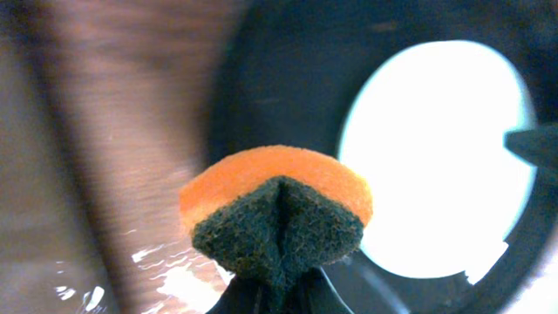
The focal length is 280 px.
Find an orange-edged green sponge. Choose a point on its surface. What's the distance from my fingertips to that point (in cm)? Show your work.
Where the fingertips would meet: pixel (277, 257), depth ~ 9.5 cm
Orange-edged green sponge: pixel (275, 206), depth ~ 7.3 cm
Ahead = object depth - fingertip depth = 7.3 - 9.5 = -2.2 cm
Right of the fingertips ~ 0.0 cm
Down from the fingertips ~ -2.1 cm
Straight-line distance = sqrt(ahead**2 + right**2 + down**2) = sqrt((-2.2)**2 + 0.0**2 + (-2.1)**2) = 3.0 cm
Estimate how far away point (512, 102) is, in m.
0.268
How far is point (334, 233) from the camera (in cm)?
7.0
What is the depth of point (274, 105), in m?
0.197
